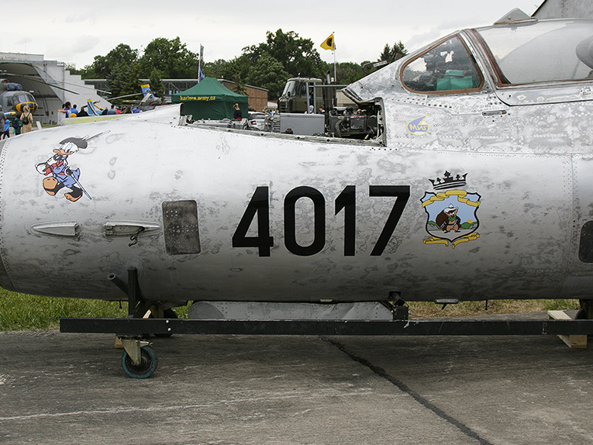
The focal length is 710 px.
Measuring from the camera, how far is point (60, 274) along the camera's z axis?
5.10 metres

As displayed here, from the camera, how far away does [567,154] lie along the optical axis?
5.02m

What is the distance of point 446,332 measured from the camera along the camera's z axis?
501 centimetres

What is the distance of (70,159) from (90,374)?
1.65 meters

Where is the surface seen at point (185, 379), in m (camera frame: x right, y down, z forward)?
(-0.82, 1.16, 5.28)

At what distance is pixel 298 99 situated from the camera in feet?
57.9

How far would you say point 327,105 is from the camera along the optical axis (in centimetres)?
1268

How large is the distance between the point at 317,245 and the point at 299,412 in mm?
1121

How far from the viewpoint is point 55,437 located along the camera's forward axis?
421cm

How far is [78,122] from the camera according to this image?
576 cm

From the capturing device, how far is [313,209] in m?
4.90

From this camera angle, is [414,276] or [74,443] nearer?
[74,443]

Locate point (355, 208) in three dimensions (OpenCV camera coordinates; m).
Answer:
(0.40, -0.10, 4.91)

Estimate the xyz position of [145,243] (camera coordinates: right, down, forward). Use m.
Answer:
(-1.06, 0.14, 4.94)

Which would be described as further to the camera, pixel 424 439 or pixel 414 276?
pixel 414 276

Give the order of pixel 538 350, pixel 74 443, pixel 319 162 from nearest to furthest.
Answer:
pixel 74 443 < pixel 319 162 < pixel 538 350

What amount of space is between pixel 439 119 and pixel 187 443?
2.82 metres

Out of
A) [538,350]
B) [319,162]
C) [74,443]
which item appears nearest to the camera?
[74,443]

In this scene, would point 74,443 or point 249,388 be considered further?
point 249,388

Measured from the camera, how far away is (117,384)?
16.9ft

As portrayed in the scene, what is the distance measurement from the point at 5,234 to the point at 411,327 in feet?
9.65

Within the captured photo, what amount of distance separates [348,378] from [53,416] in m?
2.11

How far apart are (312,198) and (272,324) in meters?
0.92
